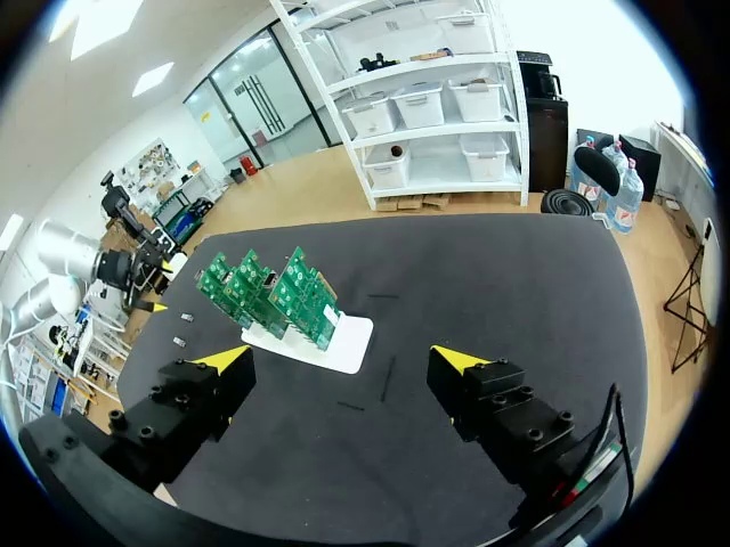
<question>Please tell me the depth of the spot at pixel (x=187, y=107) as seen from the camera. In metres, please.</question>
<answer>around 3.213 metres</answer>
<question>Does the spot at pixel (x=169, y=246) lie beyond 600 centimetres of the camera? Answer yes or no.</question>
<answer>no</answer>
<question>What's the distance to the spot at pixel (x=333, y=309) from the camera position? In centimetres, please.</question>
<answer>around 30.2 centimetres</answer>
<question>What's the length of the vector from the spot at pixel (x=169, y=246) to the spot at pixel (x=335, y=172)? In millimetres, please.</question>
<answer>around 2328 millimetres</answer>
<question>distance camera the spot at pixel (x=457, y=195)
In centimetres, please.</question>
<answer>around 156.0 centimetres</answer>
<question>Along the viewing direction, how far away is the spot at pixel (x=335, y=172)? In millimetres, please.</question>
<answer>around 2567 millimetres</answer>
